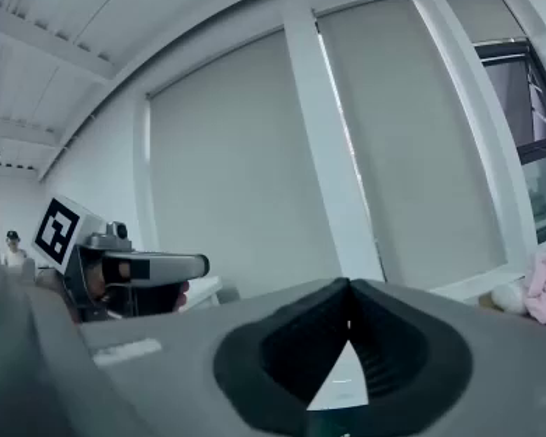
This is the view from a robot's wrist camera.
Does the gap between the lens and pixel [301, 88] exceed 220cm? No.
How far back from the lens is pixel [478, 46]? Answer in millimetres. 746mm.
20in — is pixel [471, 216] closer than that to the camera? No.
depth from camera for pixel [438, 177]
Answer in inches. 39.6in.
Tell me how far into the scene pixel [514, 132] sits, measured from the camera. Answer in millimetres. 833mm.
